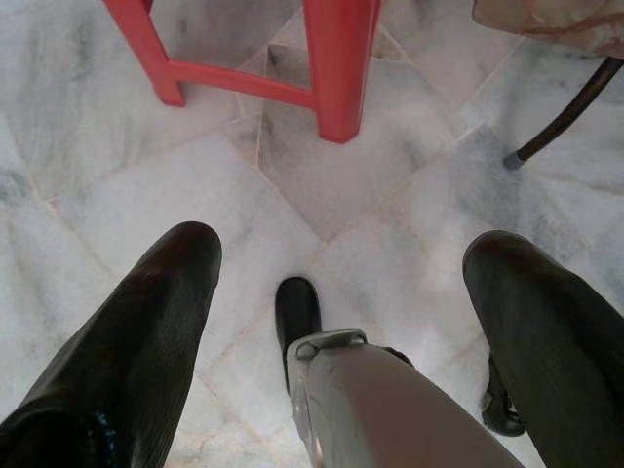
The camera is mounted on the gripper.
How far away from the viewer does the surface at (329, 287) sit? No need to be exact. 0.63 meters
Give the depth of the surface at (379, 32) relative to the camera. No need to be exact. 0.66 meters
What's the depth to the surface at (257, 362)? No need to be exact. 0.62 meters
